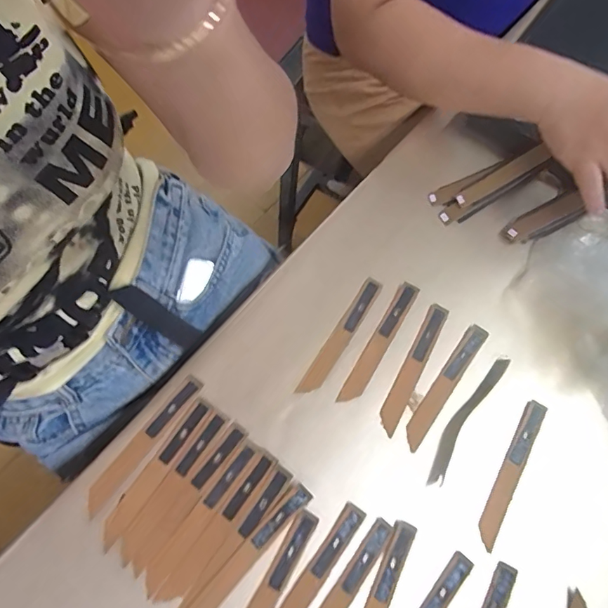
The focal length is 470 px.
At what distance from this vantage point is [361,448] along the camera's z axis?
14.74 inches

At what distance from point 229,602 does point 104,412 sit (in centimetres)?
20.8

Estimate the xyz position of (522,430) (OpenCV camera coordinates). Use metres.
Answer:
(0.182, 0.105, 0.387)

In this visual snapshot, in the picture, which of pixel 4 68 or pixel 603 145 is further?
pixel 603 145

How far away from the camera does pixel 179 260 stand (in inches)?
18.41

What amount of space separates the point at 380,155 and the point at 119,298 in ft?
1.45

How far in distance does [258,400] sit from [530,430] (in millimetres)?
227

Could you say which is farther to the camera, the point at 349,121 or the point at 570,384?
the point at 349,121

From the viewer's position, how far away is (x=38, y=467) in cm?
108.9

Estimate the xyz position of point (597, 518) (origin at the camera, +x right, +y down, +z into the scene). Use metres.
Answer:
(0.231, 0.169, 0.365)

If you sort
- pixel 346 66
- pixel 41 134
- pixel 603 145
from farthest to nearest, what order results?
pixel 346 66 > pixel 603 145 > pixel 41 134

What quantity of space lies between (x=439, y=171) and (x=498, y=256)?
105 mm

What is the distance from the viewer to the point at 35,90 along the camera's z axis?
0.694 ft

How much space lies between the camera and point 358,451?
1.225 ft

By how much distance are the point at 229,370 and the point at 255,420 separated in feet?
0.17

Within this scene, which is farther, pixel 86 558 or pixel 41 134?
pixel 86 558

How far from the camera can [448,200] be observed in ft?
1.52

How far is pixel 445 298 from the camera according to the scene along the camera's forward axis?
0.43 meters

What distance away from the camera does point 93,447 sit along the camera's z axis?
1.446 feet

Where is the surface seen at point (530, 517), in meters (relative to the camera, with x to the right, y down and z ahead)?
(0.176, 0.167, 0.360)

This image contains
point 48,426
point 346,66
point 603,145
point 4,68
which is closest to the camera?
point 4,68

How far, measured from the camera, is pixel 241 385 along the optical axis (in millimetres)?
390
